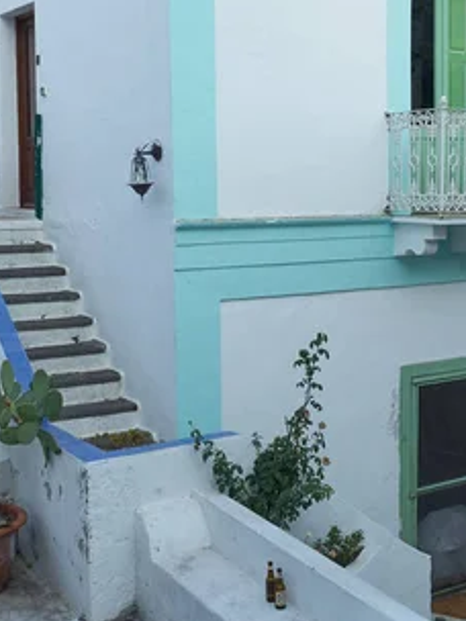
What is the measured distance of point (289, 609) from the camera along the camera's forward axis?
4522mm

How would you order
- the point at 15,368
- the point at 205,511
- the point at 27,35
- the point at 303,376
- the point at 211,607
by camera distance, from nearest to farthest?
the point at 211,607, the point at 205,511, the point at 15,368, the point at 303,376, the point at 27,35

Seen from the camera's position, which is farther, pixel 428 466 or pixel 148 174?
pixel 428 466

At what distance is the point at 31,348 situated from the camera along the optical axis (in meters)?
7.43

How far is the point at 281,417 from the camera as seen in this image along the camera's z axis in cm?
749

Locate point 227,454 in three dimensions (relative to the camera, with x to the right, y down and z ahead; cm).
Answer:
(-3, 81, 554)

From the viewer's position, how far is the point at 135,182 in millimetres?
6982

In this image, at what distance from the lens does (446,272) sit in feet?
27.4

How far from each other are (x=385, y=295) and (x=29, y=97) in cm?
438

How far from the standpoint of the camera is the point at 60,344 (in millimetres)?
7667

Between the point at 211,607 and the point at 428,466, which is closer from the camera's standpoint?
the point at 211,607

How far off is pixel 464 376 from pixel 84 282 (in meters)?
3.50

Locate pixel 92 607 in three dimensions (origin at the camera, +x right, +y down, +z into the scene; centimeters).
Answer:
(-73, 154, 514)

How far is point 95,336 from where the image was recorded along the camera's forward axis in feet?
25.9

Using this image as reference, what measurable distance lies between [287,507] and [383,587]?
143 centimetres

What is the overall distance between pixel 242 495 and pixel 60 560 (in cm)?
108

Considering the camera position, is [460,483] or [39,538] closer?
[39,538]

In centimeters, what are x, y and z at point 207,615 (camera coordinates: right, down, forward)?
(-12, 140, 454)

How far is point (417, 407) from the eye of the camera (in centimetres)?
834

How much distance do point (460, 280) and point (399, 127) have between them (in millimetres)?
1583

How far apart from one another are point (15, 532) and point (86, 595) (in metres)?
0.62

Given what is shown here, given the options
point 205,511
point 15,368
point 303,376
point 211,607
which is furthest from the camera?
point 303,376

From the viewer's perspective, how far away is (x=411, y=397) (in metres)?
8.25
